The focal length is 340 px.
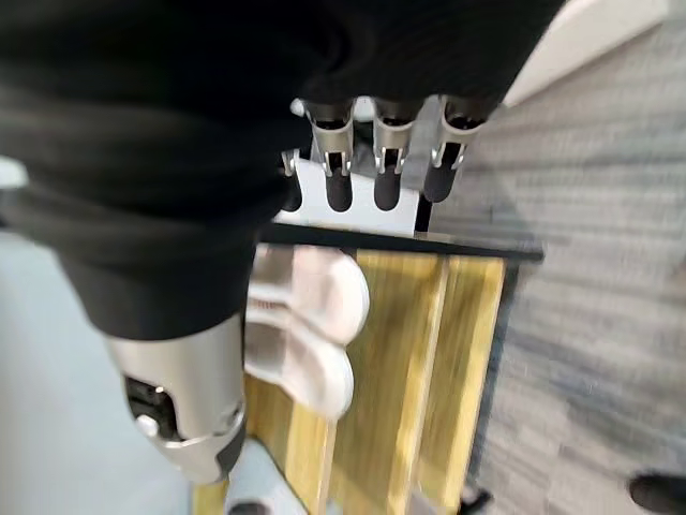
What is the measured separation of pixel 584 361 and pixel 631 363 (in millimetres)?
61

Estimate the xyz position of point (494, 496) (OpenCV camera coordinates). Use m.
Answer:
(0.328, 0.438, 0.664)

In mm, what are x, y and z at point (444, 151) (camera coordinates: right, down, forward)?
(50, -53, 145)

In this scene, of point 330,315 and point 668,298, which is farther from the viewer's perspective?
point 668,298

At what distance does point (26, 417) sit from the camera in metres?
0.366

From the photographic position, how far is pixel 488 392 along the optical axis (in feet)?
2.227

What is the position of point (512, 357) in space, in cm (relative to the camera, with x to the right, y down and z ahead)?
(35.2, 15.9, 64.4)

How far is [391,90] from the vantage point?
70mm

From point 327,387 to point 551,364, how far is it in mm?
482

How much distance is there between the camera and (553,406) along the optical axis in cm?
59.0

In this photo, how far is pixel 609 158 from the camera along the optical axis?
1.755 feet

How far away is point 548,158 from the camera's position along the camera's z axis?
601mm

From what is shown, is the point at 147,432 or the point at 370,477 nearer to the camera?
the point at 147,432

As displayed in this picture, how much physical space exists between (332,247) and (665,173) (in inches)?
20.99

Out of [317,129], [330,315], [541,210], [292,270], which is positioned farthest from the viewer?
[541,210]

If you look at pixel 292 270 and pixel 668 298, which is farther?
pixel 668 298

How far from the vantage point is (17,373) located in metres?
0.355

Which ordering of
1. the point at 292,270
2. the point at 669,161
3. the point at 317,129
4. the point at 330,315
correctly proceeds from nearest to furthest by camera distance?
the point at 317,129
the point at 330,315
the point at 292,270
the point at 669,161

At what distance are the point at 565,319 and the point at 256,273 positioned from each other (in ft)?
1.736

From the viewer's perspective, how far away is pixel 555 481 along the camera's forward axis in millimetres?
584

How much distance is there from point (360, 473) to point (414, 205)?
1.836 feet

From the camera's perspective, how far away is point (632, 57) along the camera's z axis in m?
0.507

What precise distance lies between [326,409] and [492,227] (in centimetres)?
53.6
